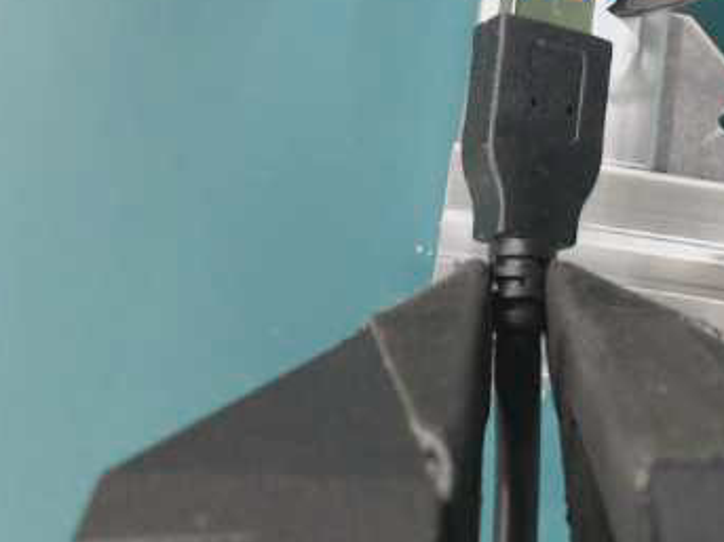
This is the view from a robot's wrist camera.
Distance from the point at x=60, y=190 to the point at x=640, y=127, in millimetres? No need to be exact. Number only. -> 96
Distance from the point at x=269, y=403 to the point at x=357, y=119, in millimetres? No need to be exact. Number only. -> 142
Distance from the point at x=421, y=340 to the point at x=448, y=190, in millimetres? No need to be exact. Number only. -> 99
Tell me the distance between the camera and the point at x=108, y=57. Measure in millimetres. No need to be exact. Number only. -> 239
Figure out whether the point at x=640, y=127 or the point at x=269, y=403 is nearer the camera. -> point at x=269, y=403
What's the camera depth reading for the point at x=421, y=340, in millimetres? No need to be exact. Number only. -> 114
